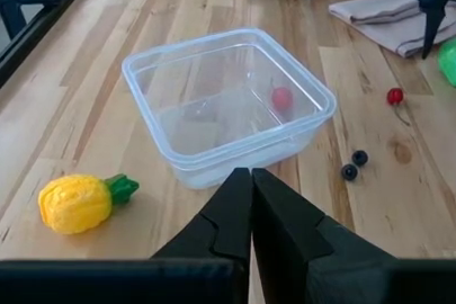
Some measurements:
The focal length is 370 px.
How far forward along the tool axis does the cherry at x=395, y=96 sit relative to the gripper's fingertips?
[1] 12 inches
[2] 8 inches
1
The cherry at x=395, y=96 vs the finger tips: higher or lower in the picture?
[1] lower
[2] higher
2
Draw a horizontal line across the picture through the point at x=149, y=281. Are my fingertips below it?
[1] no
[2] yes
1
